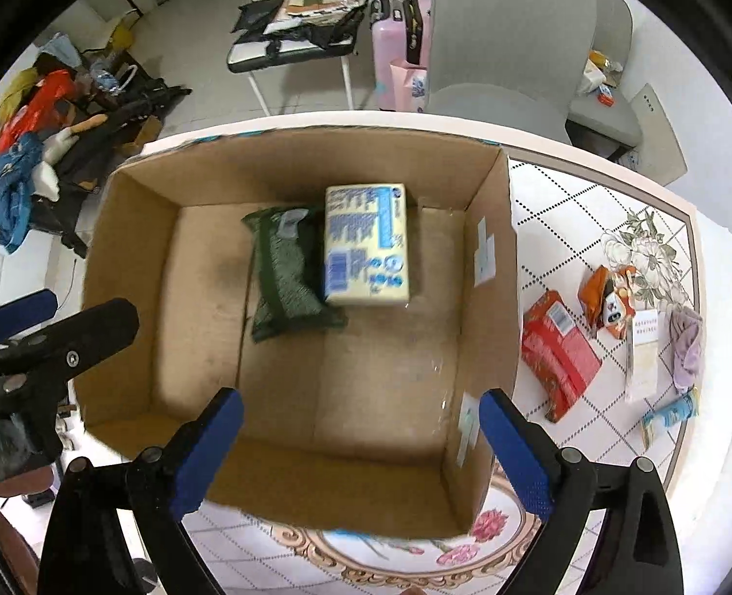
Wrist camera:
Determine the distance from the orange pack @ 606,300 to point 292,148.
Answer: 28.4 cm
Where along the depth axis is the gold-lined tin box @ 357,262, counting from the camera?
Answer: I can't spot any gold-lined tin box.
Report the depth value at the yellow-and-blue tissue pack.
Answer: 21.2 cm
